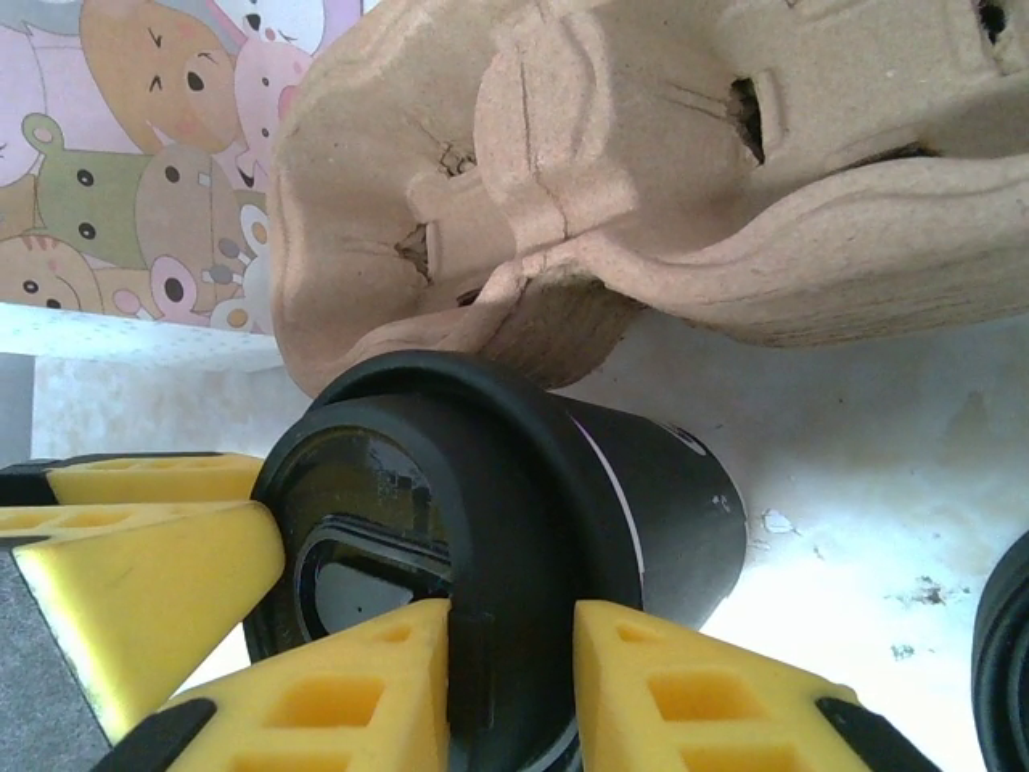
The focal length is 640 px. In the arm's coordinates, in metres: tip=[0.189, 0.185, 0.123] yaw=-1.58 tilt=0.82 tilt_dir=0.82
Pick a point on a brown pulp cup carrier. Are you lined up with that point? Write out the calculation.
Brown pulp cup carrier: pixel (505, 176)
Where the gripper would land if lowered vertically: (519, 631)
Gap right in the image ≈ -0.024 m
Gap up in the image ≈ 0.084 m
Image right, in the arm's axes = (cos(yaw), sin(yaw)) = (cos(-1.58), sin(-1.58)) = (-0.009, -1.000)
Image up, in the arm's axes = (-sin(yaw), cos(yaw)) = (1.000, -0.009)
Move = gap right * image right + gap up * image up = -0.024 * (-0.009, -1.000) + 0.084 * (1.000, -0.009) = (0.084, 0.023) m
Target = tip + move = (0.189, 0.185) + (0.084, 0.023) = (0.273, 0.208) m
Length of the move = sqrt(0.084^2 + 0.023^2) = 0.087 m
Lined up (within 0.02 m)? 0.087 >= 0.02, so no
